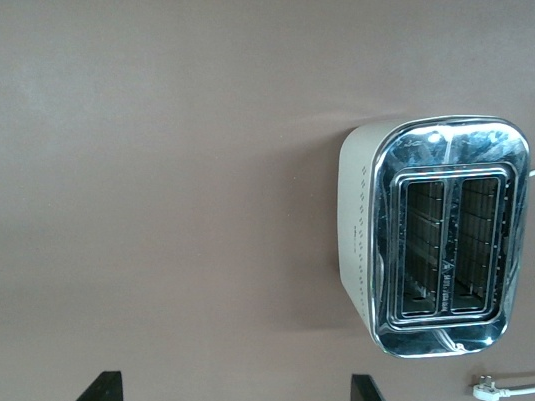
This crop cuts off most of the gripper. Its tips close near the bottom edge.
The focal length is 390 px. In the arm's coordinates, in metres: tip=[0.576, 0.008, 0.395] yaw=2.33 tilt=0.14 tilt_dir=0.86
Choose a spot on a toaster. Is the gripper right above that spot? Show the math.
Toaster: at (443, 251)
Spot straight below the gripper: (250, 213)
Error right in the picture ≈ 0.191 m
Error up in the picture ≈ -0.008 m
Picture right, in the arm's axes = (cos(yaw), sin(yaw)) = (cos(2.33), sin(2.33)) = (-0.688, 0.725)
Picture up, in the arm's axes = (-sin(yaw), cos(yaw)) = (-0.725, -0.688)
Move = error right * picture right + error up * picture up = 0.191 * (-0.688, 0.725) + (-0.008) * (-0.725, -0.688) = (-0.126, 0.144) m
Target = tip + move = (0.576, 0.008) + (-0.126, 0.144) = (0.450, 0.152) m
Distance to move = sqrt((-0.126)^2 + 0.144^2) = 0.191 m
Lined up (within 0.02 m)? 0.191 >= 0.02, so no
